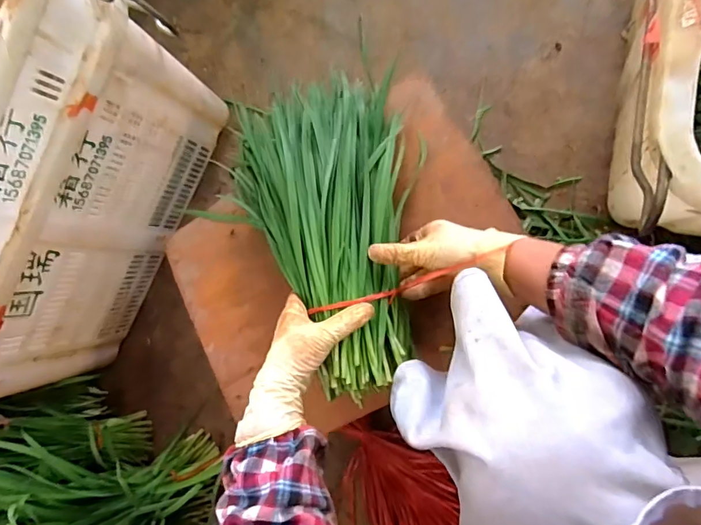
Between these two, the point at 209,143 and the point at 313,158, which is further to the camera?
the point at 209,143

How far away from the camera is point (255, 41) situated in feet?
2.741

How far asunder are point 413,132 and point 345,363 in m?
0.280

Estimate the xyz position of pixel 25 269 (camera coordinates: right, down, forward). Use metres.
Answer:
(-0.441, 0.009, 0.585)

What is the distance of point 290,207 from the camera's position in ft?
1.594

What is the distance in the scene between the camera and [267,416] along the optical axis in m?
0.384

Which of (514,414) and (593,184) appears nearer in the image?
(514,414)

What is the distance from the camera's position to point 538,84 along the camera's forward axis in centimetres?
70.9

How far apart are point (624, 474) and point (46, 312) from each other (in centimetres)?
72.7

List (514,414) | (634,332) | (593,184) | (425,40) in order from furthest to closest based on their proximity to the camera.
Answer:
(425,40) → (593,184) → (634,332) → (514,414)

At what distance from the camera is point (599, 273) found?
33.6 centimetres

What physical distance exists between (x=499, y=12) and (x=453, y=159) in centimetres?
36.8

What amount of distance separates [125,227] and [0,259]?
0.200 m

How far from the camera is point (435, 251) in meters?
0.430

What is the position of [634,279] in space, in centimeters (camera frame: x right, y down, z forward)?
(19.7, 1.2, 32.3)

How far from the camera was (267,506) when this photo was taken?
32.9 cm

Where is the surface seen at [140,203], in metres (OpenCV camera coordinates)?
(-0.350, -0.099, 0.724)

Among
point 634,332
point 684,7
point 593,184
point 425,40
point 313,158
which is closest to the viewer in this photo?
point 634,332

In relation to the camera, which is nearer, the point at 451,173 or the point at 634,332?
the point at 634,332

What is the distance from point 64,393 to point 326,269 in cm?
68.4

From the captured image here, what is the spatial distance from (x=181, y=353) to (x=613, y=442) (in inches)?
30.75

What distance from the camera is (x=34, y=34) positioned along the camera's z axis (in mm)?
450

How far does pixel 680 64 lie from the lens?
36.0cm
